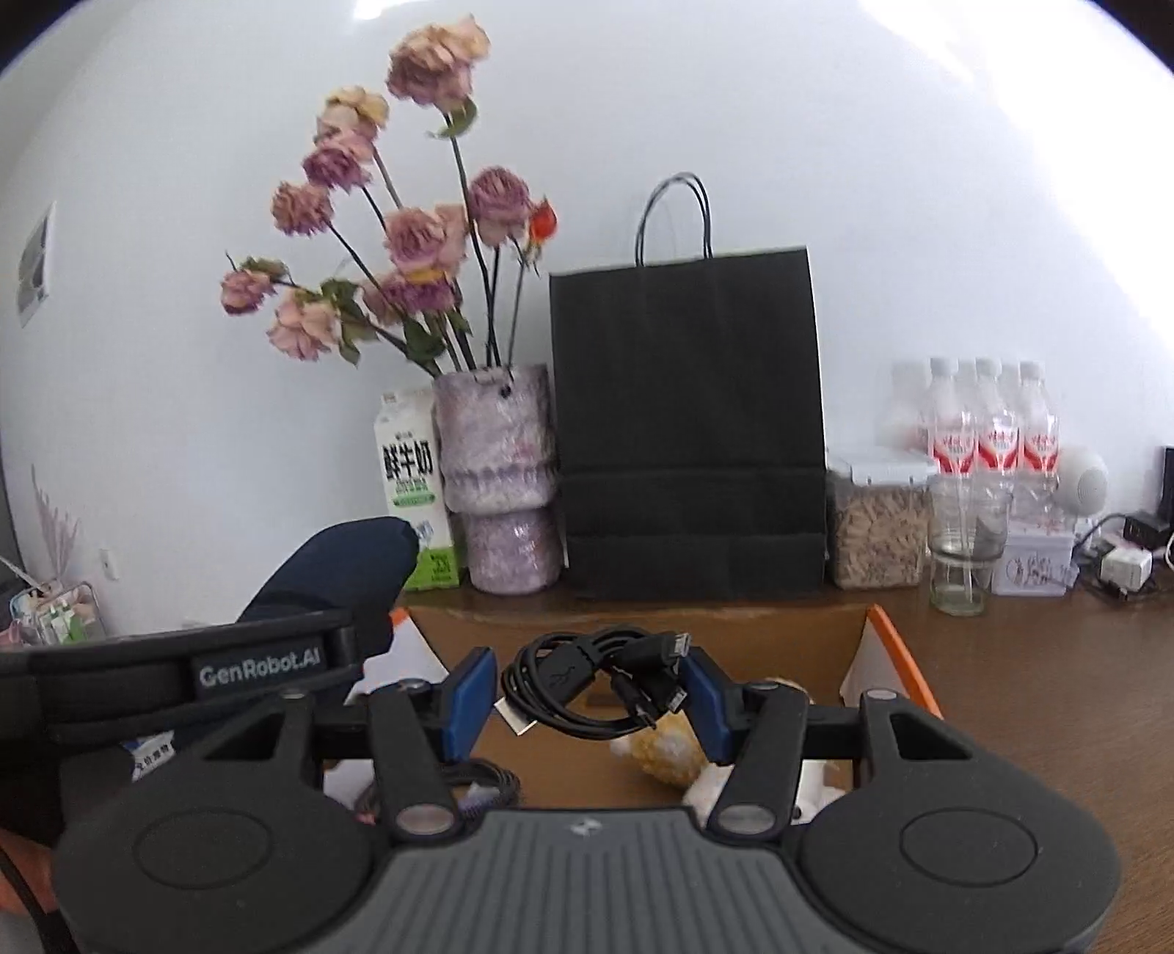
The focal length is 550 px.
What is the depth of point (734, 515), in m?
0.51
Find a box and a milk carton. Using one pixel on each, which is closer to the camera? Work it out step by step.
Box: pixel (1033, 564), depth ≈ 40.6 cm
Milk carton: pixel (405, 432), depth ≈ 59.2 cm
Comparison: 40.6 < 59.2
Answer: box
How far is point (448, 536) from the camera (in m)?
0.62
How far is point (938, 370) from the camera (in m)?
0.48
